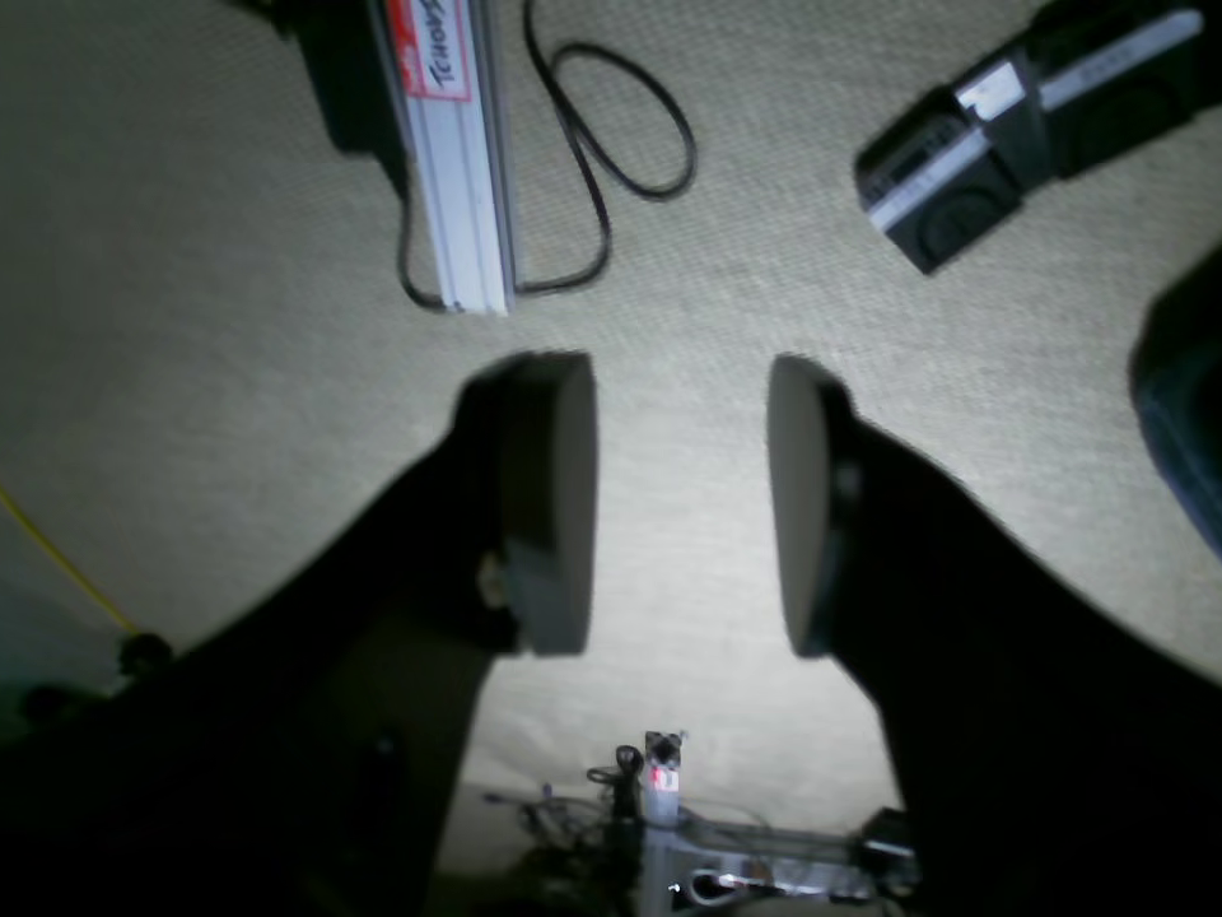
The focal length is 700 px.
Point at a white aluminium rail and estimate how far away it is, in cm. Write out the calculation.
Pixel: (448, 153)
Edge pixels: (408, 161), (503, 146)
Size in pixels = sqrt((503 - 408)^2 + (161 - 146)^2) = 96 px
Physical size: about 8.0 cm
Depth = focal length * physical size / size in pixels = 700 * 8.0 / 96 = 58.3 cm
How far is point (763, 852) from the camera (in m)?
1.384
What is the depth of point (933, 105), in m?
0.562
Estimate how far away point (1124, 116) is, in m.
0.520
